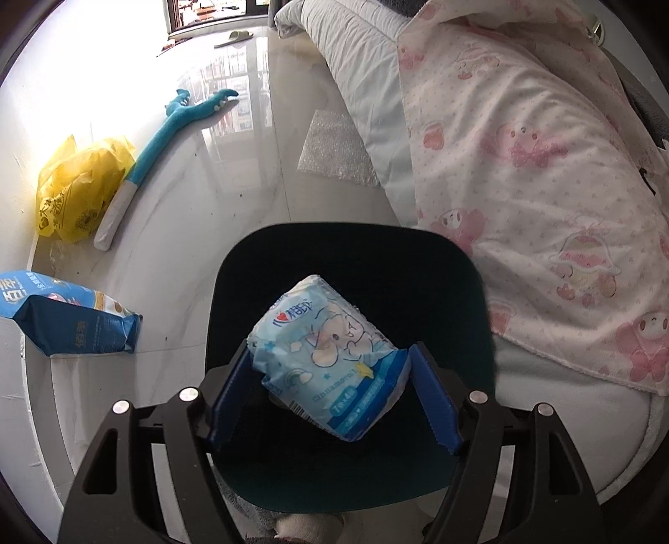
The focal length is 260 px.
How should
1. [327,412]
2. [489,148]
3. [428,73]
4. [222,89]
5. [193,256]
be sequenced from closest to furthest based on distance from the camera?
[327,412] < [489,148] < [428,73] < [193,256] < [222,89]

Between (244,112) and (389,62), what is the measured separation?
56.6cm

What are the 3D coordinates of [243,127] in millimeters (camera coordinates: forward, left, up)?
(616, 256, 431)

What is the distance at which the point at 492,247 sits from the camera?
18.5 centimetres

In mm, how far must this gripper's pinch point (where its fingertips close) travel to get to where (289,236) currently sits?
99

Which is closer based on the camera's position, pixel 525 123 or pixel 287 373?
pixel 287 373

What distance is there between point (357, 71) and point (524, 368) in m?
0.475

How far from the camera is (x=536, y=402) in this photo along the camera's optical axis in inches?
5.14

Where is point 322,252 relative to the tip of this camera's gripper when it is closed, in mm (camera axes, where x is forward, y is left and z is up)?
(80, 8, 55)

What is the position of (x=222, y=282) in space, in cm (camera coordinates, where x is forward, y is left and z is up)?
(17.4, 8.0, -0.3)

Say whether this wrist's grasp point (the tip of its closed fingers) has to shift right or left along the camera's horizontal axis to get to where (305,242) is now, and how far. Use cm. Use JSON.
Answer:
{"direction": "left", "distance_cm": 2.1}

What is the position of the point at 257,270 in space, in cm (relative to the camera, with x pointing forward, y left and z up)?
(19.8, 5.9, 0.5)

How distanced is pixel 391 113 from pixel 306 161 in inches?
13.54

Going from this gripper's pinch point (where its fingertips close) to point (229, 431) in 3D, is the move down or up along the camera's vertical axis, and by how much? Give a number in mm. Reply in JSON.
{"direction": "down", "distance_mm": 17}

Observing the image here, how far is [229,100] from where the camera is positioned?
0.663 m

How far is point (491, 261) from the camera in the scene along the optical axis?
187 millimetres

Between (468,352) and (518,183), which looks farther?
(468,352)

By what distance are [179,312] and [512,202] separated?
0.522 m

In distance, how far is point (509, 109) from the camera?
5.46 inches

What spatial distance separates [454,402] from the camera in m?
0.071

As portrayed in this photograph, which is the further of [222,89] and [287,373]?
[222,89]

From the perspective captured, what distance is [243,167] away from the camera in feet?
1.840

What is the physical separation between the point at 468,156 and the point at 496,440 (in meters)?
0.214

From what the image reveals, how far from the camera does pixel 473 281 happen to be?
0.675 ft

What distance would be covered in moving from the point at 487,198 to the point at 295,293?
174 mm

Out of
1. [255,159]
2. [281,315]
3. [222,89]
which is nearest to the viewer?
[281,315]

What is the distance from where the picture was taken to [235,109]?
2.123 feet
